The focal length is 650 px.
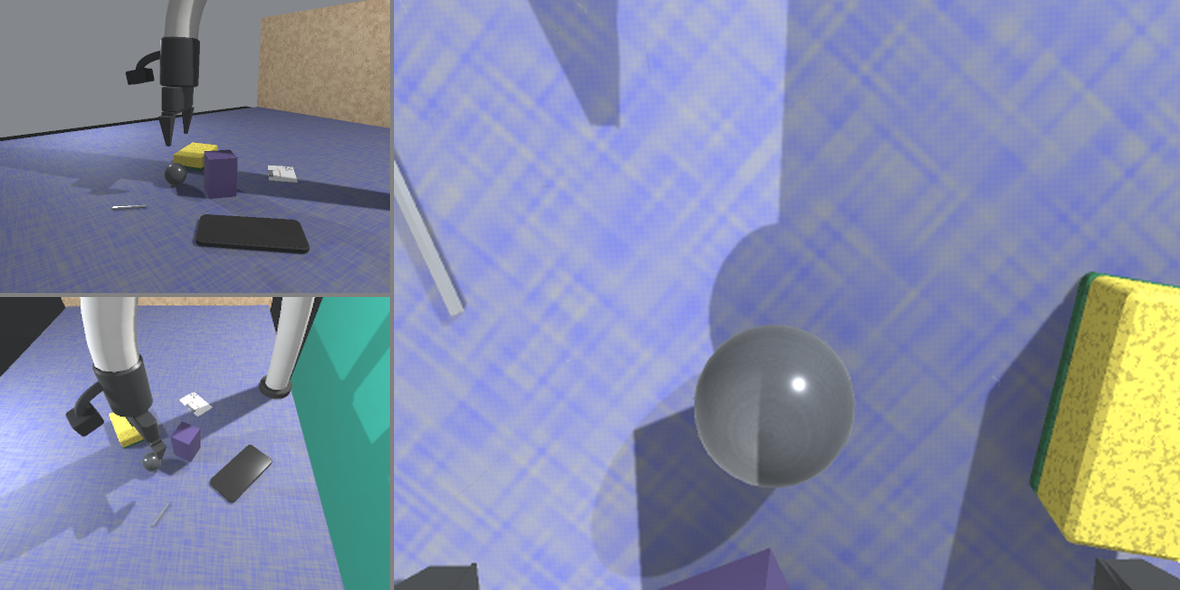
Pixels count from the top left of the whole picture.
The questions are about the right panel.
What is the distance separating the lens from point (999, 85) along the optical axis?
0.578ft

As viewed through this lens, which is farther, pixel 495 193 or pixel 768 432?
pixel 495 193

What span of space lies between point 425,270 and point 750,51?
0.116m

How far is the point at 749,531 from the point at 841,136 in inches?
4.89

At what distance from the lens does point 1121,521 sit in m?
0.166

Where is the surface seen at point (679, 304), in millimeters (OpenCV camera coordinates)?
(-32, 3, 192)

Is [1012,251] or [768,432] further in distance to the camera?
[1012,251]

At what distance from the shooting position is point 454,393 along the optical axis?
0.201 metres

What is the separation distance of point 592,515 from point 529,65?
0.137 metres

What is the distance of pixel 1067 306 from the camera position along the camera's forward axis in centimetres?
18.7

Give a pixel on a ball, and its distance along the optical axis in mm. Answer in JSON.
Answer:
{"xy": [774, 405], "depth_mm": 153}

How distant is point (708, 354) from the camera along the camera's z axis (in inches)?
7.66

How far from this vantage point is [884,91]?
0.583 ft

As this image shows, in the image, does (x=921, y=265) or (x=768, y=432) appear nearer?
(x=768, y=432)

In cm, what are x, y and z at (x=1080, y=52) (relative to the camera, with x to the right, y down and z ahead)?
(7.9, -6.5, 17.4)

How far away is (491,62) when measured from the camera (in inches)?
7.12

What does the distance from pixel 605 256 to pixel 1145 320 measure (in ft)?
0.475

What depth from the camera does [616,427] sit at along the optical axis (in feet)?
0.657
